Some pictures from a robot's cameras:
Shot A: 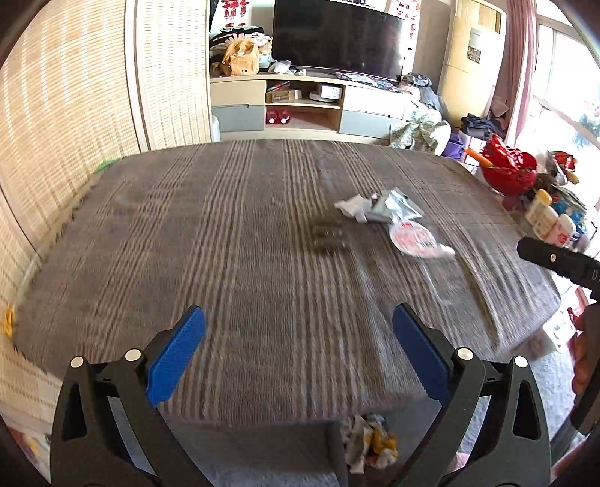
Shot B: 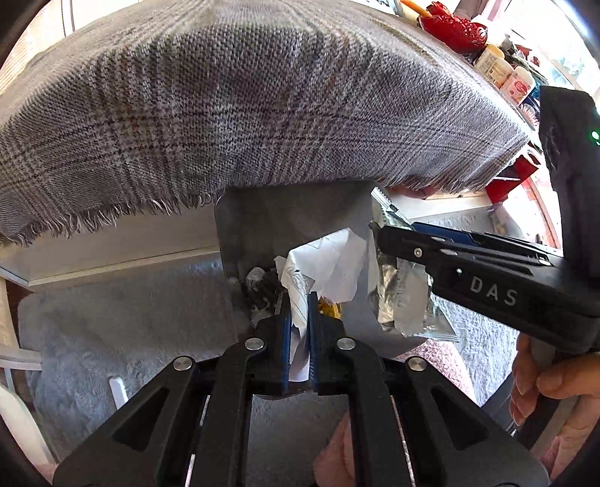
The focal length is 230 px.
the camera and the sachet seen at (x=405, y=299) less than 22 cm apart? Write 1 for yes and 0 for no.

1

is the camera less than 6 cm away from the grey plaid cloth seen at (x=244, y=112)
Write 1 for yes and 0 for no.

0

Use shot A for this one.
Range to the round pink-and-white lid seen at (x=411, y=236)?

27.6 cm

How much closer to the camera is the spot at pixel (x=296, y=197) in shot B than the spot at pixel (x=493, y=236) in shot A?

10.2 cm

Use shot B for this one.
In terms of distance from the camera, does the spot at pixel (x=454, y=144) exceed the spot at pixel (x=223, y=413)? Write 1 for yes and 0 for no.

1

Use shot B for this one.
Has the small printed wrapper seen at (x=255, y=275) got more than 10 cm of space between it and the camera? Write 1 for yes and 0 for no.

1

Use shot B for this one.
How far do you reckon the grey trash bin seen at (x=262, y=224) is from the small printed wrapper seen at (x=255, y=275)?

4.7 cm

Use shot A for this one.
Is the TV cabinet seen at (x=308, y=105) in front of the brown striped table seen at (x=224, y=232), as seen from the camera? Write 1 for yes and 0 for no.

0

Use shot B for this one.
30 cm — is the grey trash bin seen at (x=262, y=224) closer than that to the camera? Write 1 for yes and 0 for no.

1

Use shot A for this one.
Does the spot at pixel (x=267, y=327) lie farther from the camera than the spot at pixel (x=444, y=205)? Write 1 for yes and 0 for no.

0

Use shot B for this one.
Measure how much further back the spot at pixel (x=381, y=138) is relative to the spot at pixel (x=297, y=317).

8.4 cm

